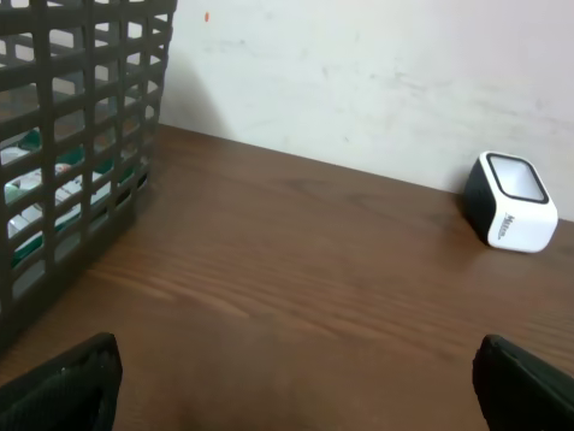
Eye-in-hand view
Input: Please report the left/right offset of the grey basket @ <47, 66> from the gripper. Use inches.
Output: The horizontal offset in the image from the tool tip to the grey basket @ <47, 66> is 5.1 in left.
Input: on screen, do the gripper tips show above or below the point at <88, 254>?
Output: In the picture, the gripper tips are below the point at <88, 254>.
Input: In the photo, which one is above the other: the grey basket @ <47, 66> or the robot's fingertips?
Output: The grey basket @ <47, 66> appears above the robot's fingertips in the photo.
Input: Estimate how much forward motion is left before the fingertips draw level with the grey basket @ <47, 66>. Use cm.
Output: Along where the gripper points, the separation between its tips and the grey basket @ <47, 66> is 14.0 cm.
